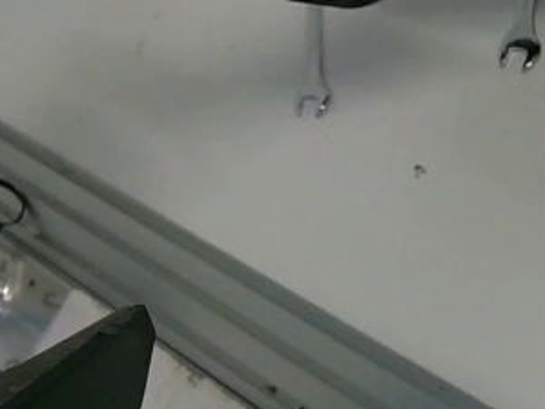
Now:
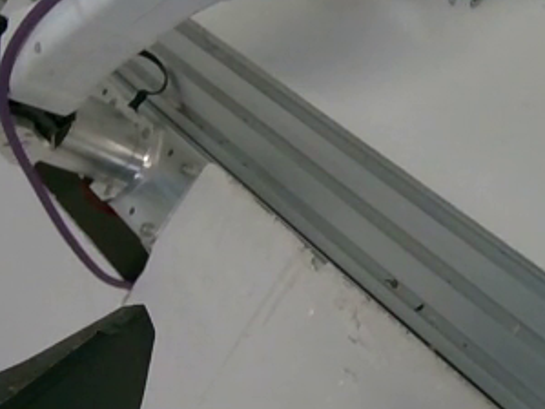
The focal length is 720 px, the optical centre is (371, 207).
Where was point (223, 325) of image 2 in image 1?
out of view
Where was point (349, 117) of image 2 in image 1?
[212, 231]
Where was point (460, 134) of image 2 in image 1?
[320, 238]
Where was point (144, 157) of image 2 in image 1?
[4, 290]
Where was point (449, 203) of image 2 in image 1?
[316, 306]
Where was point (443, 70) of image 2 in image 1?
[298, 178]
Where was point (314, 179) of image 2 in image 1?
[183, 296]
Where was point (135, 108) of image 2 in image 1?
out of view
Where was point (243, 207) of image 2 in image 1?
hidden
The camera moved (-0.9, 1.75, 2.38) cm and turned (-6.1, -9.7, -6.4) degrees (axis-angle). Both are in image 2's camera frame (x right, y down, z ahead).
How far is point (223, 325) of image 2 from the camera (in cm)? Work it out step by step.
Same point in image 1: out of view, so can't triangulate
Depth ~ 53.9 cm
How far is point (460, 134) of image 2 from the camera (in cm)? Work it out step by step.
Same point in image 1: (320, 238)
Lens distortion: small
Without the rotation = (320, 238) rotated by (6.1, 9.7, 6.4) degrees = (443, 162)
Shift in y = 162 - 134 = 28 px
Pixels from centre = 162 - 207 = -45 px
Depth = (focal length * move down - pixels from centre * move ahead) / shift = (720 * 1.75 - (-45) * 2.38) / 28 = (1260 - (-107.1)) / 28 = 1367.1 / 28 = 48.8 cm
